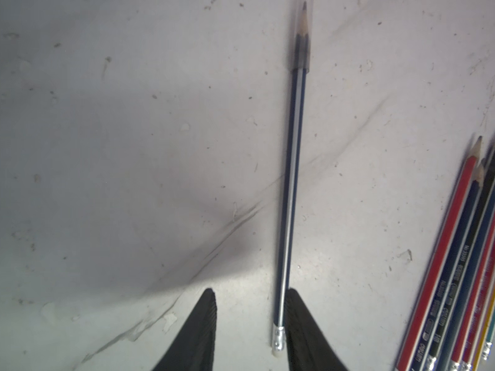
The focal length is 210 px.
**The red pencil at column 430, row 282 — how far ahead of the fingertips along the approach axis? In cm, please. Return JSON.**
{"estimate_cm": 4.1}

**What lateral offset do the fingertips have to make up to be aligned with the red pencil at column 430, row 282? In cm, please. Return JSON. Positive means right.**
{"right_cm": 12.8}

